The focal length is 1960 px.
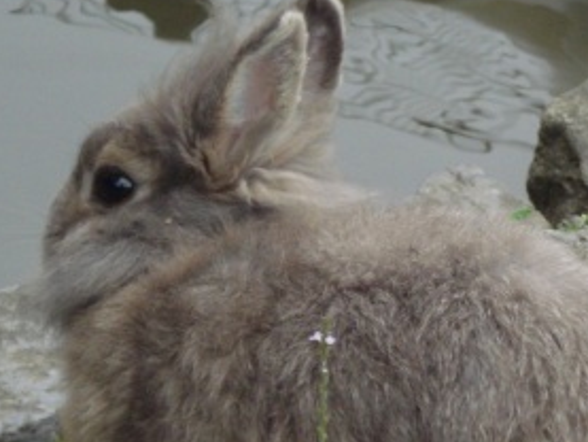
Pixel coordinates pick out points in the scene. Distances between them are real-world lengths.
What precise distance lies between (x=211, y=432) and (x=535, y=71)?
433 cm

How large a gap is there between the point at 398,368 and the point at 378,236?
32 cm

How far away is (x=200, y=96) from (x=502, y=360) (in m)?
0.88

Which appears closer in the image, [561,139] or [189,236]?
[189,236]

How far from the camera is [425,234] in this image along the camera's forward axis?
3.38 metres

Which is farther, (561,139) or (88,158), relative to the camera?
(561,139)

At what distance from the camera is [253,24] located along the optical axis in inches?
145

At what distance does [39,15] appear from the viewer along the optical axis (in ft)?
24.4

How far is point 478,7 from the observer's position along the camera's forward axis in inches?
306

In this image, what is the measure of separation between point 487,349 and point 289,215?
64cm

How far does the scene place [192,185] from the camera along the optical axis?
12.2 feet

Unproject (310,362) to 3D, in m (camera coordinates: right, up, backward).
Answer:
(0.03, -0.23, -3.18)

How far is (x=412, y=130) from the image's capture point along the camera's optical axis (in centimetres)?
697

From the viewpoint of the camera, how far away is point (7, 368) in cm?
488

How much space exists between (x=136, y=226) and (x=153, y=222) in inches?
1.3

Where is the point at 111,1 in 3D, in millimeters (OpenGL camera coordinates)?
(-694, 837, -7535)

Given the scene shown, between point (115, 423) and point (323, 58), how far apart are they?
818 millimetres

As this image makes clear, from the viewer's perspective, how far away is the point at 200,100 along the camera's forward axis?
144 inches

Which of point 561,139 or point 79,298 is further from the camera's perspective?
point 561,139

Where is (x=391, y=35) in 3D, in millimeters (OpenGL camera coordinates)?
(376, 714, -7529)

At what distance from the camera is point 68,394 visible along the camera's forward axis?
368 centimetres
